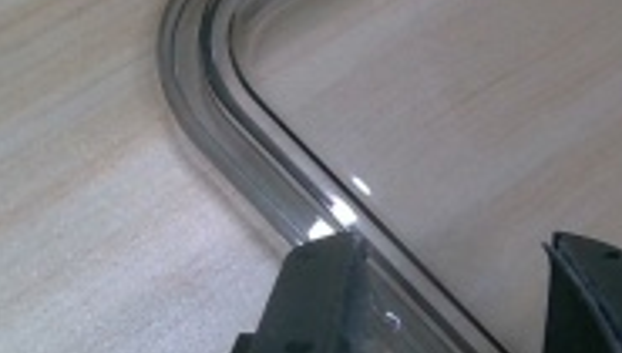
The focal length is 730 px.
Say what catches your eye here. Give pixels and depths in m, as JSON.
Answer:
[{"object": "lid", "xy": [613, 62], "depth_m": 0.150}]

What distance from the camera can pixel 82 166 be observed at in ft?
0.394

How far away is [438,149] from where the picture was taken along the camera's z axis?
132 millimetres

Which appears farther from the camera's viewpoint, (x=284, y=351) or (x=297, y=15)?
(x=297, y=15)

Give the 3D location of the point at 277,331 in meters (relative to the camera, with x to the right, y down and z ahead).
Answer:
(-0.003, 0.016, 0.075)

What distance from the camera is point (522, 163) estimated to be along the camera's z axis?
13.4 centimetres

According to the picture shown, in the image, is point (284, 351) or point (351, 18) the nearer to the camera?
point (284, 351)

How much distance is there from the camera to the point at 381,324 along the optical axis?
114 millimetres

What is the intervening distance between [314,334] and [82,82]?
0.073 m

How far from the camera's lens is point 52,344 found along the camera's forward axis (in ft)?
0.348

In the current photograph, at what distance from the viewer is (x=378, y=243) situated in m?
0.121

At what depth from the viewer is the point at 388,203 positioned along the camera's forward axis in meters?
0.125

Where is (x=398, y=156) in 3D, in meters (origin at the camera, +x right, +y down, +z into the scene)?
(0.016, -0.003, 0.130)

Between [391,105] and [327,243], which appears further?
[391,105]

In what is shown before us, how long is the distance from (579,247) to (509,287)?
0.113 feet

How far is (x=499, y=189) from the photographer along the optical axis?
0.130 meters

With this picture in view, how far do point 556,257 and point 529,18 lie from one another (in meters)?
0.078
